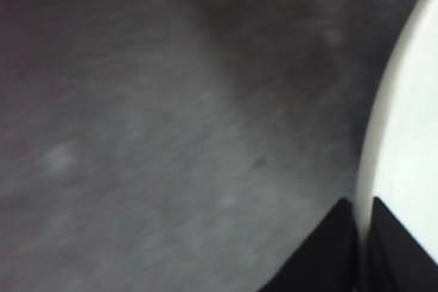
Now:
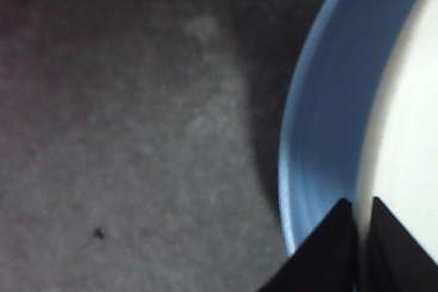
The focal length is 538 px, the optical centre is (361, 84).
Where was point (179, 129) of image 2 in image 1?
[314, 100]
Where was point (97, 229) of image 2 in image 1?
[262, 158]
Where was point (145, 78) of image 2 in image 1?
[299, 64]
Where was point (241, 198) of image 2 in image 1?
[344, 154]
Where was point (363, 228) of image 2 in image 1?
on the gripper
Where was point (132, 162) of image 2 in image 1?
[286, 116]
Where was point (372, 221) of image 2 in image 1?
on the gripper
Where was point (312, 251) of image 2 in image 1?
on the gripper
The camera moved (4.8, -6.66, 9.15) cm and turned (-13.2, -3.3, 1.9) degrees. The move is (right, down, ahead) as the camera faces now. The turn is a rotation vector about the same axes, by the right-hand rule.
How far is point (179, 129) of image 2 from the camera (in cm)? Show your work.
Match in image 1: (314, 100)
Lens distortion: small
Without the rotation = (314, 100) rotated by (13.2, 3.3, -1.9) degrees = (343, -24)
Shift in x = 343 − 179 = 164 px
Pixels from centre = 343 − 361 = -18 px
Depth = (focal length × move right − pixels from centre × move ahead) ÷ shift = (538 × 4.8 − (-18) × 9.15) ÷ 164 = (2582.4 − (-164.7)) ÷ 164 = 2747.1 ÷ 164 = 16.8 cm
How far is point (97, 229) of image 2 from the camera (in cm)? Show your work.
Match in image 1: (262, 158)
Lens distortion: small
Without the rotation = (262, 158) rotated by (13.2, 3.3, -1.9) degrees = (295, 36)
Shift in x = 295 − 97 = 198 px
Pixels from centre = 295 − 361 = -66 px
Depth = (focal length × move right − pixels from centre × move ahead) ÷ shift = (538 × 4.8 − (-66) × 9.15) ÷ 198 = (2582.4 − (-603.9)) ÷ 198 = 3186.3 ÷ 198 = 16.1 cm
